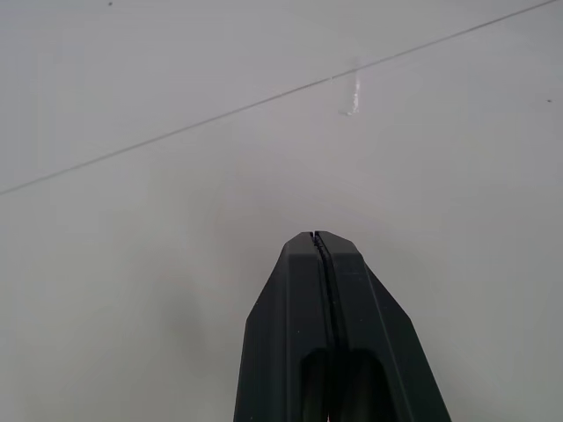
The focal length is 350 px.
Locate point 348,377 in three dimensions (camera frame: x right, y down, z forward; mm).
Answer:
(12, 29, 60)

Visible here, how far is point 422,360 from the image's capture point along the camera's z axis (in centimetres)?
5.8

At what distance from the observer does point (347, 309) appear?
0.06m

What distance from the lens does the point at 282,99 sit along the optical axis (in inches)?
9.50

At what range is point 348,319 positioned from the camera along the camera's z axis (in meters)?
0.06

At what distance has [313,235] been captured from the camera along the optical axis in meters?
0.09

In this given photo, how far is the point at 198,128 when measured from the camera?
0.756 ft

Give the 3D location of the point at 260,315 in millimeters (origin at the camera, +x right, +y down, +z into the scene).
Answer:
(-4, 19, 65)

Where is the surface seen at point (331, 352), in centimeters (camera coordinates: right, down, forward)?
(0.8, 2.3, 5.8)

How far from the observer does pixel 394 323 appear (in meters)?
0.06

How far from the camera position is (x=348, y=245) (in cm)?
8.0

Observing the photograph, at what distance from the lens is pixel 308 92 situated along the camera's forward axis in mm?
243
